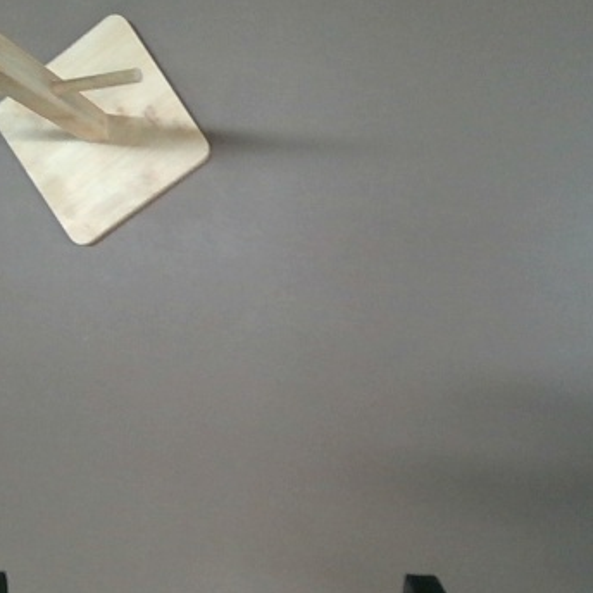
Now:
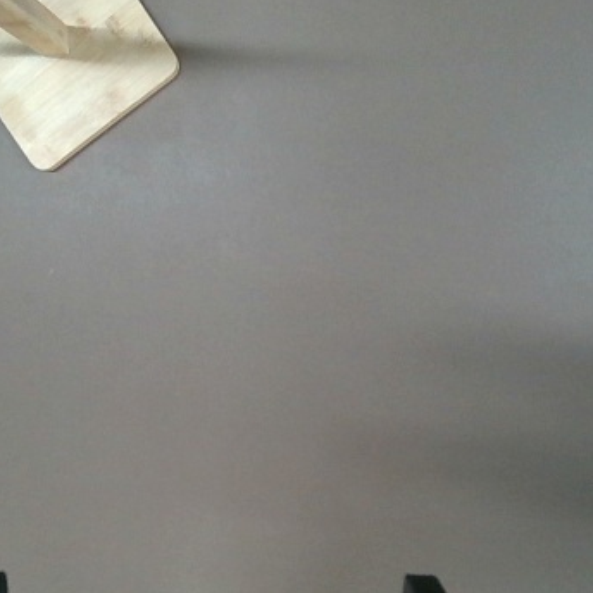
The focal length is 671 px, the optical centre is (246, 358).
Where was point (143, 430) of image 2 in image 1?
[170, 491]
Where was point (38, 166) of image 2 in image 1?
[77, 241]
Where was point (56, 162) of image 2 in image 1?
[93, 237]
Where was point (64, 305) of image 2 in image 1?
[97, 371]
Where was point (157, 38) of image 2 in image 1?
[191, 126]
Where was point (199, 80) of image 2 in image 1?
[228, 163]
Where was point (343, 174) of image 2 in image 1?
[363, 252]
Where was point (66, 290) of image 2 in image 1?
[99, 356]
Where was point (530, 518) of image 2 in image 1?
[547, 584]
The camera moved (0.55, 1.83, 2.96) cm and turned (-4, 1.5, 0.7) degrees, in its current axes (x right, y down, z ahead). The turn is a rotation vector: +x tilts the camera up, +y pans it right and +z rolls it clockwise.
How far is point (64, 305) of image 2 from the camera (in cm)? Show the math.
Match in image 1: (97, 371)
Lens distortion: small
Corrected for the turn = (97, 371) rotated by (4, -1.5, -0.7) degrees = (78, 326)
Shift in y = 326 - 305 = 21 px
Pixels from centre = 326 - 358 = -32 px
Depth = (focal length × move down - pixels from centre × move ahead) / shift = (671 × 1.83 - (-32) × 2.96) / 21 = (1227.93 - (-94.72)) / 21 = 1322.65 / 21 = 63.0 cm
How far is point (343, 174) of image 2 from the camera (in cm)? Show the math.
Match in image 1: (363, 252)
Lens distortion: small
Corrected for the turn = (363, 252) rotated by (4, -1.5, -0.7) degrees = (345, 203)
Shift in y = 203 - 174 = 29 px
Pixels from centre = 203 - 358 = -155 px
Depth = (focal length × move down - pixels from centre × move ahead) / shift = (671 × 1.83 - (-155) × 2.96) / 29 = (1227.93 - (-458.8)) / 29 = 1686.73 / 29 = 58.2 cm
